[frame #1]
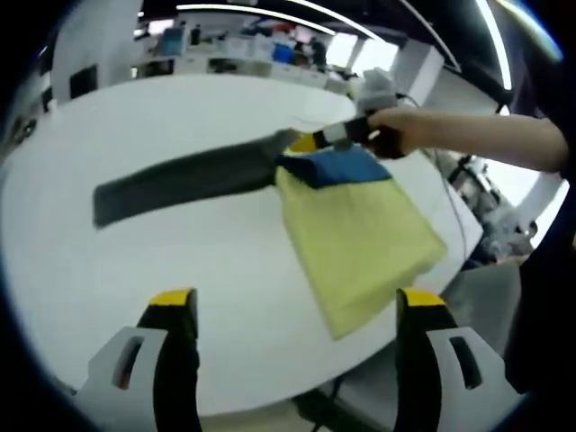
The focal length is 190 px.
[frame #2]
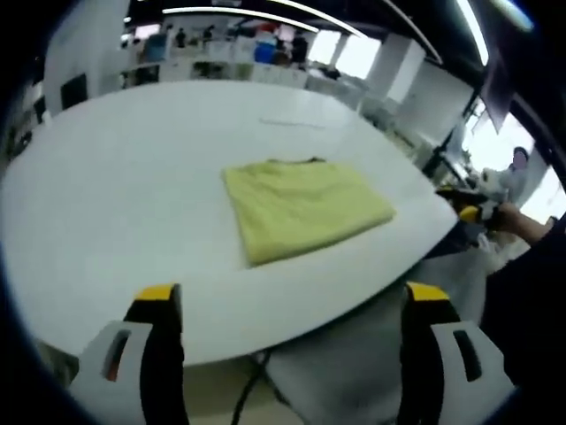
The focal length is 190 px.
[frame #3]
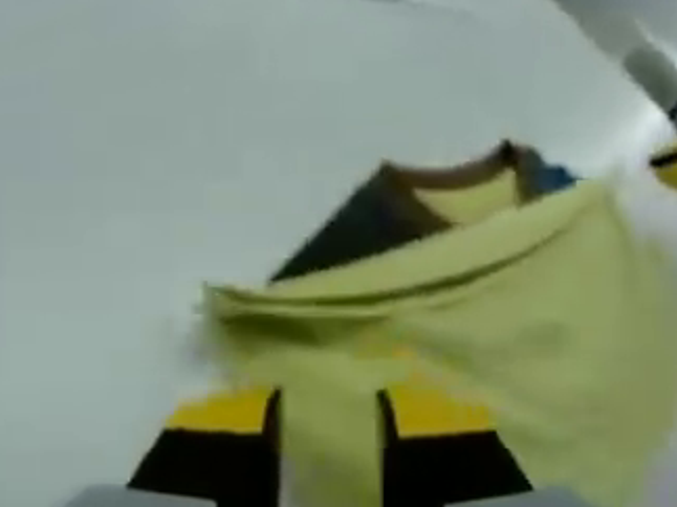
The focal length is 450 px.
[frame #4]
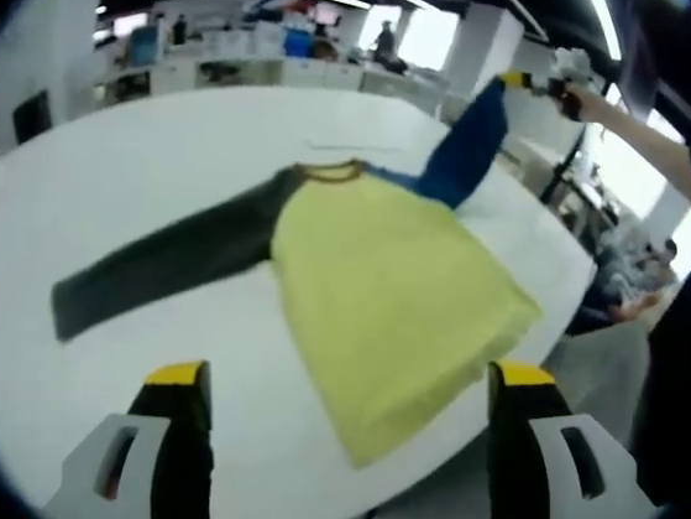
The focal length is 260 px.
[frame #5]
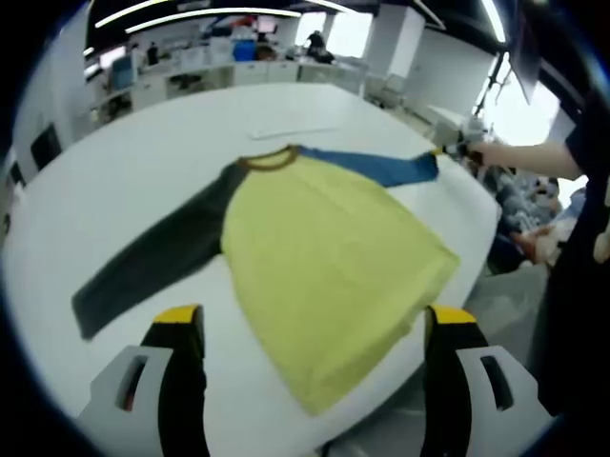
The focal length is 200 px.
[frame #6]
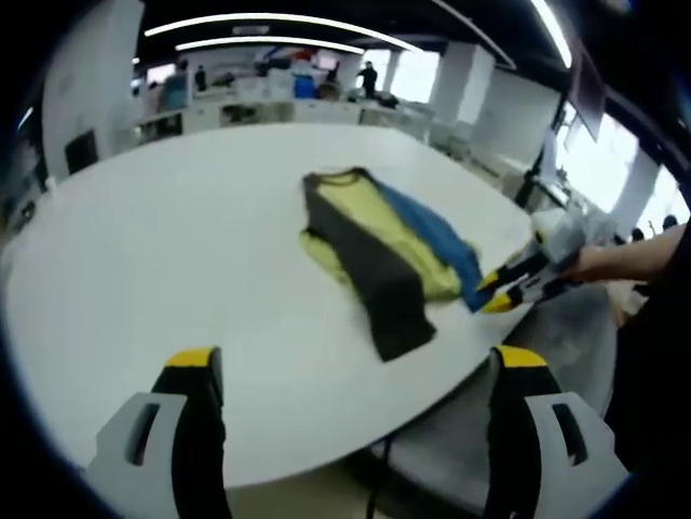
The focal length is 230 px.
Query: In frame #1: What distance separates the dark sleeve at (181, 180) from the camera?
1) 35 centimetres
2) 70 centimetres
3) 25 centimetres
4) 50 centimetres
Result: 3
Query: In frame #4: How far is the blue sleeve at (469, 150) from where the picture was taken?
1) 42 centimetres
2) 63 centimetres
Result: 1
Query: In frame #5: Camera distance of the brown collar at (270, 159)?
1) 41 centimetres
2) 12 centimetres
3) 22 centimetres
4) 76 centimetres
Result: 1
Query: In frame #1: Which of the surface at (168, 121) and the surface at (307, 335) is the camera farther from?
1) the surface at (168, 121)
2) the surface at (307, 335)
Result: 1
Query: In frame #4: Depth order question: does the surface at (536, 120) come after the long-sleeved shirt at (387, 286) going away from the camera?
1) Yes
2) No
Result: 1
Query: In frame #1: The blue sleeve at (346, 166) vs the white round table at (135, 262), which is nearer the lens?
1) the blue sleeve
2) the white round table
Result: 2
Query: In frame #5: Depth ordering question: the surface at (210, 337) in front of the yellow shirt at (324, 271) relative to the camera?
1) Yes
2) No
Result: 1
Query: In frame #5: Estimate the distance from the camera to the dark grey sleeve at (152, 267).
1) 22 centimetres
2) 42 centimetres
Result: 1
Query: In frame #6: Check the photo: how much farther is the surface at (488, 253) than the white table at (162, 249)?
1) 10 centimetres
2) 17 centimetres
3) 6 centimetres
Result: 2
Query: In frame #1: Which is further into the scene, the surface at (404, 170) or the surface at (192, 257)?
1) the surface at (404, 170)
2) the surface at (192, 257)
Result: 1
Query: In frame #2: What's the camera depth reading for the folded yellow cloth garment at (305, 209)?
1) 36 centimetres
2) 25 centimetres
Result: 1
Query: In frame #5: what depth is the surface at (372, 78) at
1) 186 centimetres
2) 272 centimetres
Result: 2
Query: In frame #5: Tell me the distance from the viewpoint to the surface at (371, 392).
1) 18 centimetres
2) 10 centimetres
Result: 1
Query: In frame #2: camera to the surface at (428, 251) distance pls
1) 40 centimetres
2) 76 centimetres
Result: 1
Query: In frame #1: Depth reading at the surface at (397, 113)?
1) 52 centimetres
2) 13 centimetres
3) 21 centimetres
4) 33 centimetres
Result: 3
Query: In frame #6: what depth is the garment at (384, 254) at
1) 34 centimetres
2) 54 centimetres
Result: 1
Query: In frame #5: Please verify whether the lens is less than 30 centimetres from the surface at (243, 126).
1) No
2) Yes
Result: 1
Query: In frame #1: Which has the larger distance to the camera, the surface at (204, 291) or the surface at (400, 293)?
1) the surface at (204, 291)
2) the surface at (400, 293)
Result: 1
